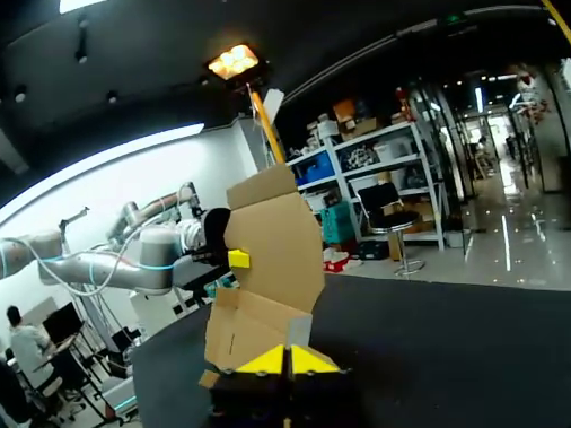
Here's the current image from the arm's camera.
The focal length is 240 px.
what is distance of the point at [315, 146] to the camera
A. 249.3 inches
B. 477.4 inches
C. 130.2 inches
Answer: C.
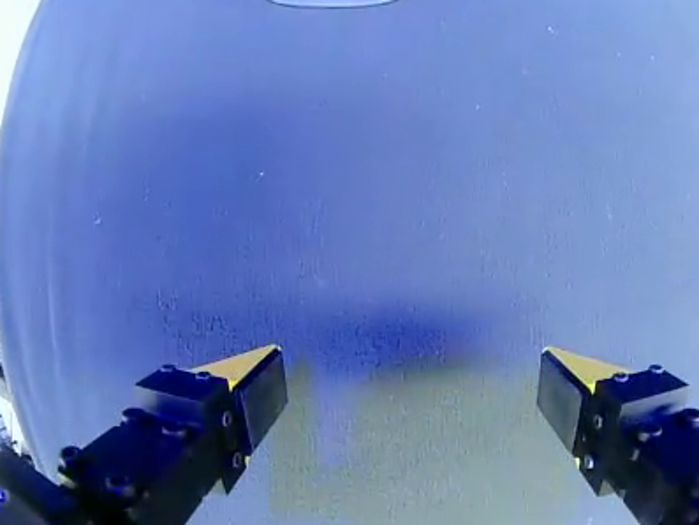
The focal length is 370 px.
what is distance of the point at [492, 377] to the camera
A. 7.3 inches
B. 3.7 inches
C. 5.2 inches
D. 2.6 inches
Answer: C.
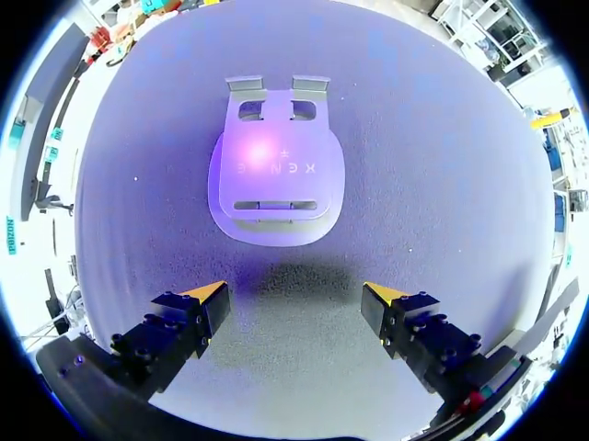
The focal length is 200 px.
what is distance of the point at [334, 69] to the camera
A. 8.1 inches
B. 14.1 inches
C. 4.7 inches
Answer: C.
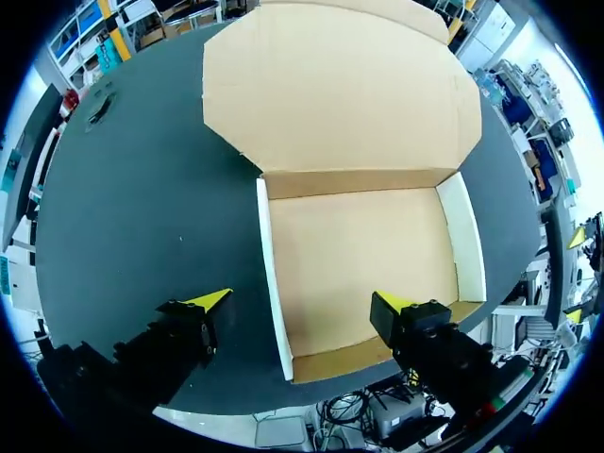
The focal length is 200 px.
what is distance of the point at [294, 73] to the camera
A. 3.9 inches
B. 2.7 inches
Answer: A.
